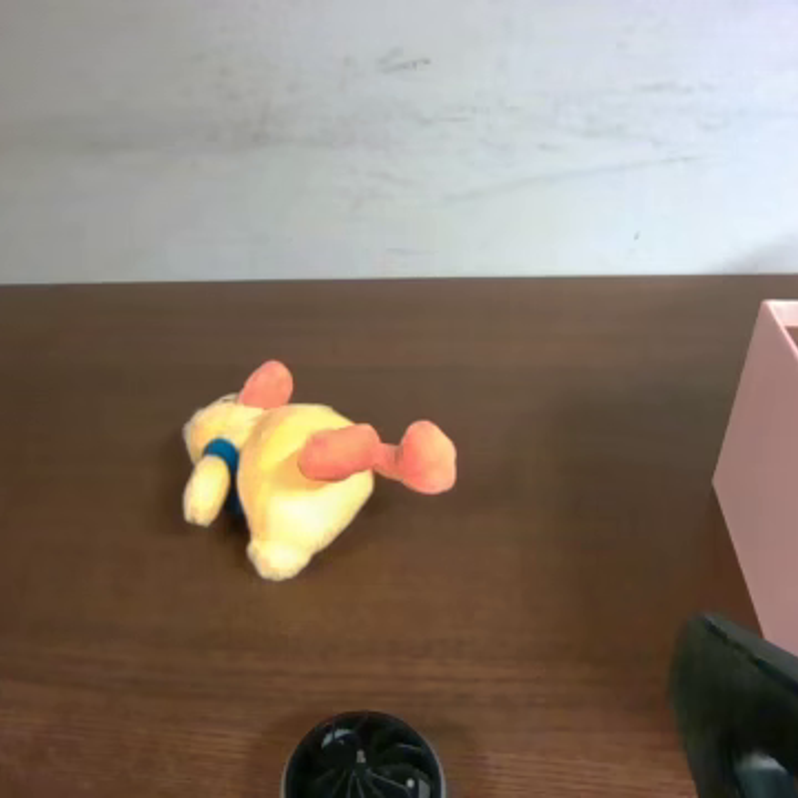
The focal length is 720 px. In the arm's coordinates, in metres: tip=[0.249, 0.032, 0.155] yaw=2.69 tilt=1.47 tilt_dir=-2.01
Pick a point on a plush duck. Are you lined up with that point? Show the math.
Plush duck: pixel (284, 457)
Spot straight below the gripper: below the picture
Error right in the picture ~ -0.030 m
Error up in the picture ~ 0.194 m
Picture right, in the arm's axes = (cos(yaw), sin(yaw)) = (cos(2.69), sin(2.69)) = (-0.900, 0.436)
Picture up, in the arm's axes = (-sin(yaw), cos(yaw)) = (-0.436, -0.900)
Move = error right * picture right + error up * picture up = -0.030 * (-0.900, 0.436) + 0.194 * (-0.436, -0.900) = (-0.058, -0.188) m
Goal = tip + move = (0.249, 0.032) + (-0.058, -0.188) = (0.191, -0.156) m
Length of the move = sqrt((-0.058)**2 + (-0.188)**2) = 0.197 m
Lined up (within 0.02 m)? 0.197 >= 0.02, so no
